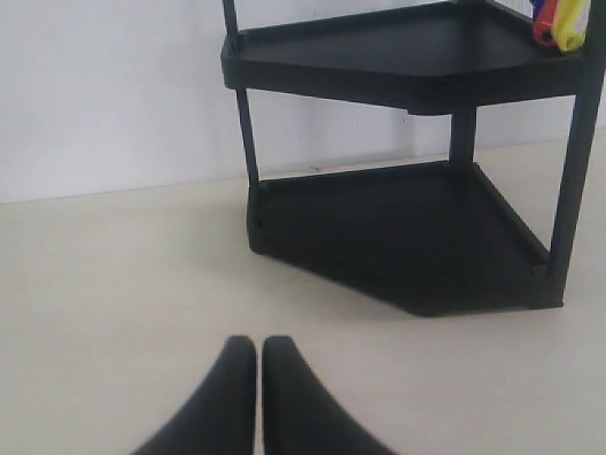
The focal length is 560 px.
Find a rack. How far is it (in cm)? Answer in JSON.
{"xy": [403, 229], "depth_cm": 52.1}
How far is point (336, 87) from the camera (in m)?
0.392
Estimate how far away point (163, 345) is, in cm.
44.6
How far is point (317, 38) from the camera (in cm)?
47.6
